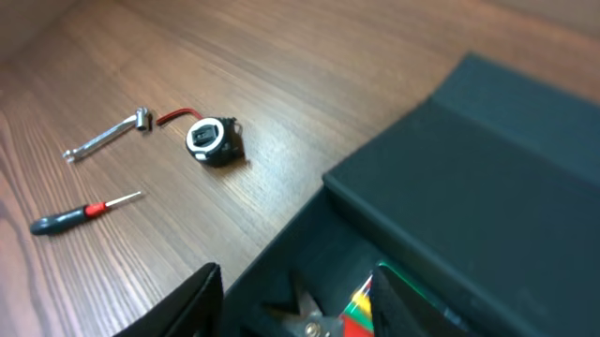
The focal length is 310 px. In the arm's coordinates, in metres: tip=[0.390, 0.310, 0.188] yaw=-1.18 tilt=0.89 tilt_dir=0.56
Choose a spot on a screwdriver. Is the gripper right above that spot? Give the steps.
Screwdriver: at (54, 224)
Where the gripper would land: (342, 299)
Gap right in the picture ≈ -0.337 m
Gap up in the picture ≈ 0.082 m
Picture right, in the arm's axes = (cos(yaw), sin(yaw)) = (cos(-1.18), sin(-1.18)) = (0.381, -0.925)
Picture up, in the arm's axes = (-sin(yaw), cos(yaw)) = (0.925, 0.381)
Move = gap right × picture right + gap up × picture up = -0.337 × (0.381, -0.925) + 0.082 × (0.925, 0.381) = (-0.053, 0.343) m
Goal = tip + move = (0.390, 0.310) + (-0.053, 0.343) = (0.337, 0.653) m
Distance to move = √((-0.053)² + 0.343²) = 0.347 m
Lined up (within 0.02 m)? 0.347 ≥ 0.02, so no
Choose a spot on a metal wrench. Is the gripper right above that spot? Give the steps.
Metal wrench: at (138, 120)
Where the gripper would land: (342, 299)
Gap right in the picture ≈ -0.258 m
Gap up in the picture ≈ 0.219 m
Picture right, in the arm's axes = (cos(yaw), sin(yaw)) = (cos(-1.18), sin(-1.18)) = (0.381, -0.925)
Picture up, in the arm's axes = (-sin(yaw), cos(yaw)) = (0.925, 0.381)
Move = gap right × picture right + gap up × picture up = -0.258 × (0.381, -0.925) + 0.219 × (0.925, 0.381) = (0.104, 0.322) m
Goal = tip + move = (0.390, 0.310) + (0.104, 0.322) = (0.494, 0.632) m
Distance to move = √(0.104² + 0.322²) = 0.338 m
Lined up (within 0.02 m)? 0.338 ≥ 0.02, so no
